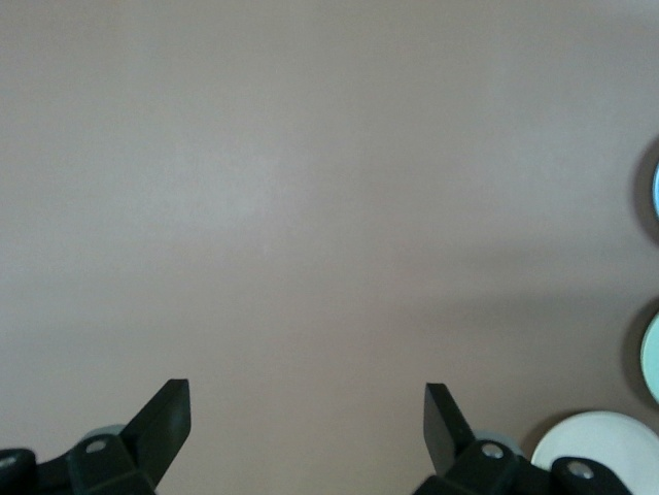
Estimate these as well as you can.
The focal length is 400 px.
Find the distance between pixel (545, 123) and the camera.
about 55.5 cm

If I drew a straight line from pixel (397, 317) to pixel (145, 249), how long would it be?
about 39.4 cm

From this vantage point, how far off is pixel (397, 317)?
about 58.8 cm

